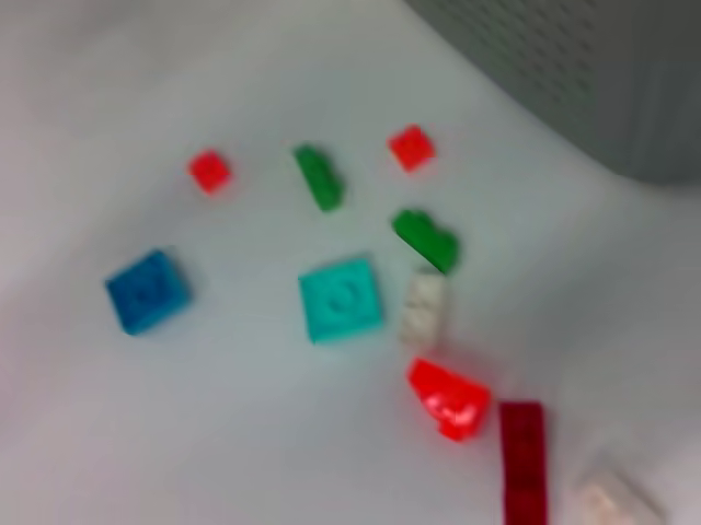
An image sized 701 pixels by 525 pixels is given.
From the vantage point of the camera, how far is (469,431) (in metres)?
0.254

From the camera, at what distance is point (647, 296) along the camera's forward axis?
0.864ft

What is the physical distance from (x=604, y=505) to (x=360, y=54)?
0.785 feet

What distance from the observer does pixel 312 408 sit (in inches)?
11.20

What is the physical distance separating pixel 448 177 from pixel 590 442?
129mm

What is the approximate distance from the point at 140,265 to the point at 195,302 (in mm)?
33

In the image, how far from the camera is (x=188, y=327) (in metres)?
0.316

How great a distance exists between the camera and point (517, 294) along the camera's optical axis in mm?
278

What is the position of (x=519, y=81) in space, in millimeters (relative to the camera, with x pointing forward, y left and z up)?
(282, -69, 78)

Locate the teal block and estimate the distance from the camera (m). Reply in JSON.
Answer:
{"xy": [341, 299], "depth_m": 0.289}

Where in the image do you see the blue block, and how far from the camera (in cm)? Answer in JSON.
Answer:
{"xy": [148, 289], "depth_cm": 31.7}

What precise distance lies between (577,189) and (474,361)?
8.7 cm

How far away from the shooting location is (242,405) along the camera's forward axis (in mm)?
294

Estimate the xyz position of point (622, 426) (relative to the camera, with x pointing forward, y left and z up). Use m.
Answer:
(0.249, -0.099, -0.060)

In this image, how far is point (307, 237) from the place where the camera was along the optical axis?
1.035ft

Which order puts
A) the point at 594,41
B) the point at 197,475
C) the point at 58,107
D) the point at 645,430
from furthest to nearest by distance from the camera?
the point at 58,107
the point at 197,475
the point at 645,430
the point at 594,41

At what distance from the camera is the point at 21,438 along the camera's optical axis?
0.319m

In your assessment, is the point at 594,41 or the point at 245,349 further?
the point at 245,349

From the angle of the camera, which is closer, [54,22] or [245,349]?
[245,349]
